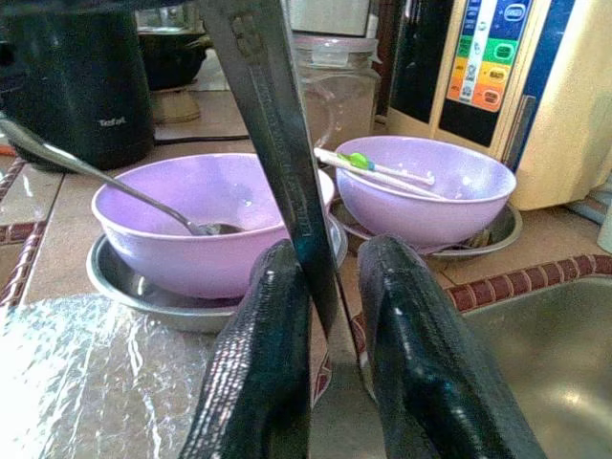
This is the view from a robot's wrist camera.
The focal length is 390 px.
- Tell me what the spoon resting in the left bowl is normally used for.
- A spoon is normally used for eating, stirring or serving food.
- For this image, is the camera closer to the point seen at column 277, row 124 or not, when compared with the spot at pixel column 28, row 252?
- Yes.
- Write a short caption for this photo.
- A gripper holds a flat metal utensil over a kitchen counter with two purple bowls beside a sink.
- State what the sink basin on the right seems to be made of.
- The sink basin seems to be made of stainless steel.
